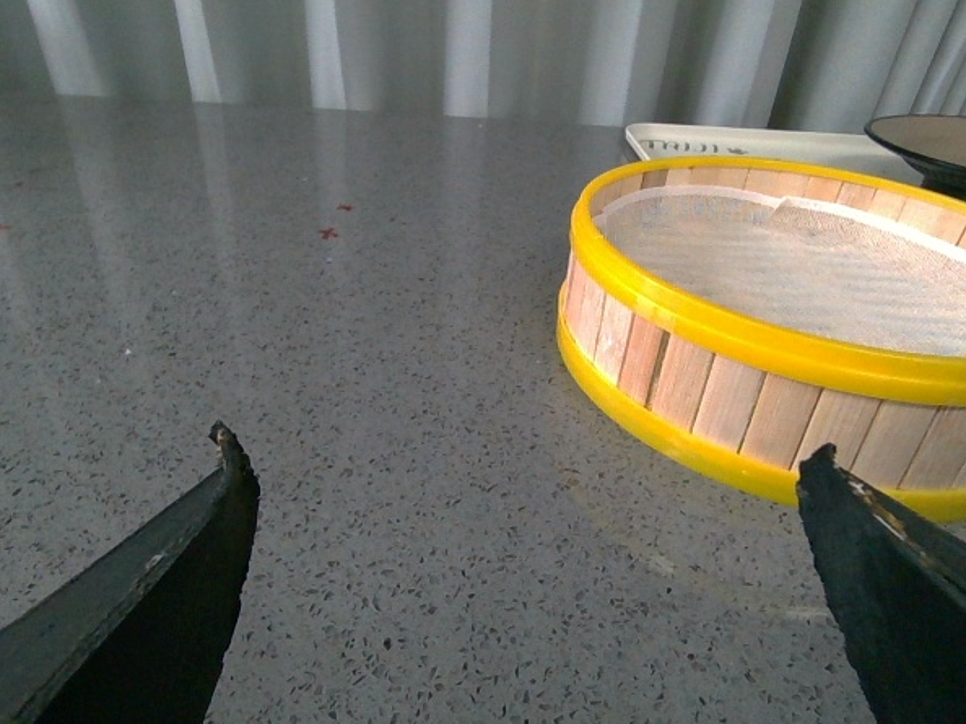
How far is the steamer near (758, 335) from my fingertips? Tell me briefly.

144 millimeters.

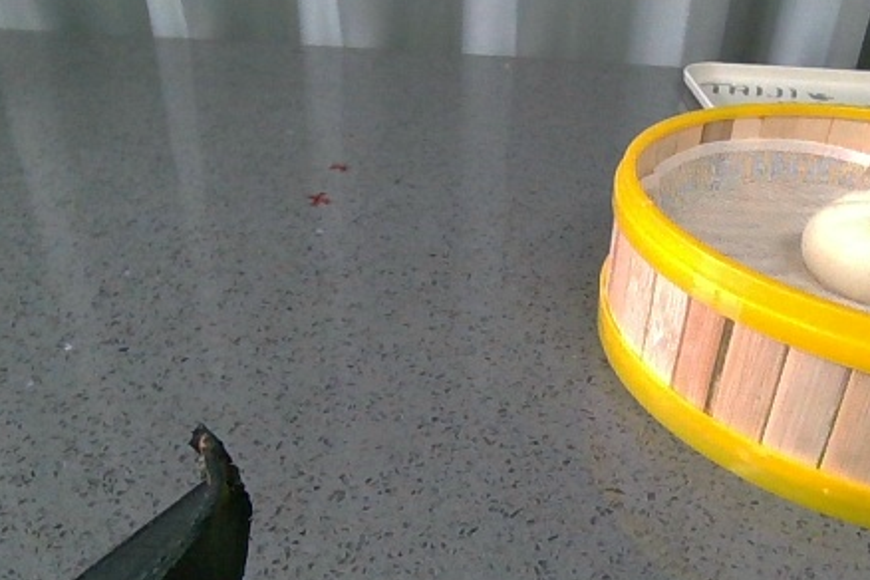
How far is the steamer basket near (819, 380) from my fingertips? Tell me briefly.

145 millimeters.

